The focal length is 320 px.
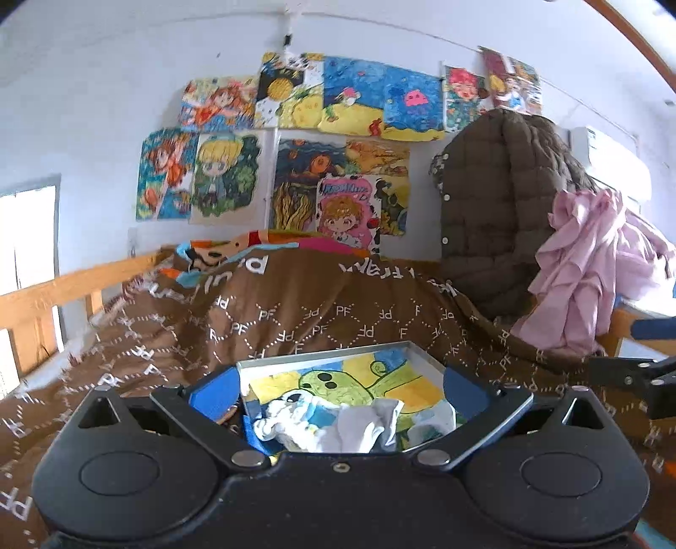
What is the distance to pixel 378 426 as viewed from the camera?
0.378m

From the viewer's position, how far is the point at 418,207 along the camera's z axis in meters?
1.216

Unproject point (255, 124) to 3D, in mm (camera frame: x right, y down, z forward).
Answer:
(-330, -638, 1057)

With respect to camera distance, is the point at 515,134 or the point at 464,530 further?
the point at 515,134

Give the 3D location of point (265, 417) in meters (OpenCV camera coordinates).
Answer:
(-0.107, 0.176, 0.408)

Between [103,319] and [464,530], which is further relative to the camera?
[103,319]

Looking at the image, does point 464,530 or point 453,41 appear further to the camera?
point 453,41

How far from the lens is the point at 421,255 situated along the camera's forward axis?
1253mm

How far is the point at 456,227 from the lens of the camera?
925mm

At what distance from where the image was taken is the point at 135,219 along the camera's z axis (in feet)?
3.454

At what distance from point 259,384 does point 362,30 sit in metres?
1.428

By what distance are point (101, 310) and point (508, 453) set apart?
77.4 centimetres

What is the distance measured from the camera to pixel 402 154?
1167 mm

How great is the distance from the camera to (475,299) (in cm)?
85.4

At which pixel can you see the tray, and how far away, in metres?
[416,352], 0.620 metres

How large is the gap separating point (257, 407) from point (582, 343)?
589mm

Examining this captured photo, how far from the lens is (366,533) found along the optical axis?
0.040 metres

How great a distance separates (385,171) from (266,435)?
3.518 feet
